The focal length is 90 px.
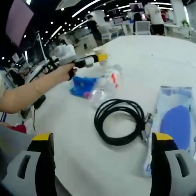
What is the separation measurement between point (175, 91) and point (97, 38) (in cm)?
365.3

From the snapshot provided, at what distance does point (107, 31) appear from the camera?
215.8cm

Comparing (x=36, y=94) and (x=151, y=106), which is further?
(x=36, y=94)

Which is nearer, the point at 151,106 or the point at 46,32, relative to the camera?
the point at 151,106

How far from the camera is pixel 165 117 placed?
13.5 cm

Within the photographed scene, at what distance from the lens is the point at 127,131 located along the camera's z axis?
0.547 ft

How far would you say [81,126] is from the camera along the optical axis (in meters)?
0.222

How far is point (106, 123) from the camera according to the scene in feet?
0.655

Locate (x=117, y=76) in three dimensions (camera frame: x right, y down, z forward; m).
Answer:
(0.057, -0.064, 0.245)

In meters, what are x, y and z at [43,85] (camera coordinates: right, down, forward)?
(-0.180, -0.039, 0.245)

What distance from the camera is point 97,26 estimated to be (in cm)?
229.1

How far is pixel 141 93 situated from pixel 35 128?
0.427m

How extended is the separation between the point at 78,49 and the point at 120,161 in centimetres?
529.5

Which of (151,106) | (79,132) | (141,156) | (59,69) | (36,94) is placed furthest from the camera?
(59,69)

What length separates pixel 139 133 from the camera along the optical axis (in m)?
0.142

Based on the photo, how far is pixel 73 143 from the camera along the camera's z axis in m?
0.193

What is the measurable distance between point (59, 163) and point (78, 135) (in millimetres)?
102
